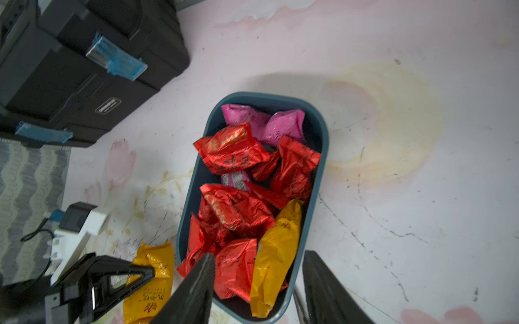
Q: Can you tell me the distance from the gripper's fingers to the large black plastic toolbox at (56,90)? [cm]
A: 43.6 cm
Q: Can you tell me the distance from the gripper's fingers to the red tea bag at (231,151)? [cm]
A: 15.4 cm
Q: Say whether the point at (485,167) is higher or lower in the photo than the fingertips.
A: higher
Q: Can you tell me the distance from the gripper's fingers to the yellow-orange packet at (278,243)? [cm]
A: 8.8 cm
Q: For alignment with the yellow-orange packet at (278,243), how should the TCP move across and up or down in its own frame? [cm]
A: 2.0 cm right / 6.0 cm down
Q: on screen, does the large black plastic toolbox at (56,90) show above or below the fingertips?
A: above
